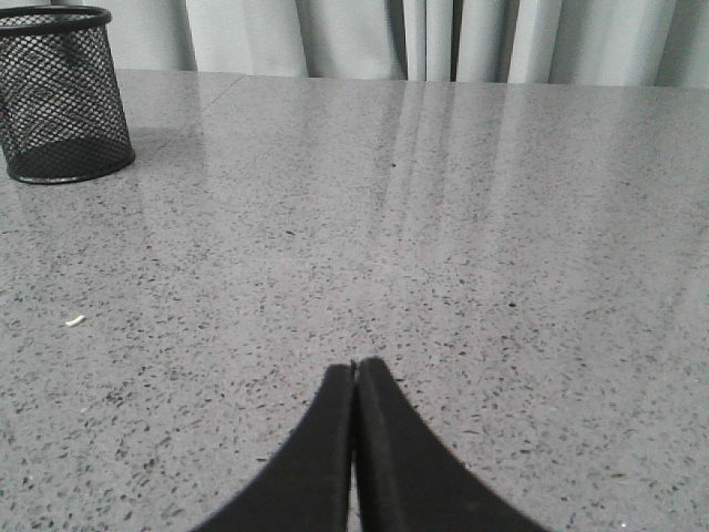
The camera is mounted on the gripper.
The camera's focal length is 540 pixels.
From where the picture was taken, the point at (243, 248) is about 0.291 m away.
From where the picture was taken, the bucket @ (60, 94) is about 0.337 m away.
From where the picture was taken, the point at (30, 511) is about 0.160 m away.
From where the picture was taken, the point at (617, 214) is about 0.331 m away.
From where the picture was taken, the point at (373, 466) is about 0.078 m away.
